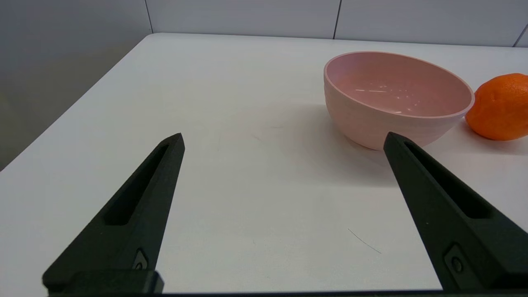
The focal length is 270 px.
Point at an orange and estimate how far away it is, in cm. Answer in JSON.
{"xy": [500, 106], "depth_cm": 28.9}
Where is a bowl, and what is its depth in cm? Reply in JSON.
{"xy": [396, 99], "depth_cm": 33.5}
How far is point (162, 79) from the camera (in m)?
0.416
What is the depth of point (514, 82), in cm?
29.0
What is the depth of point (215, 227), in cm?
22.2
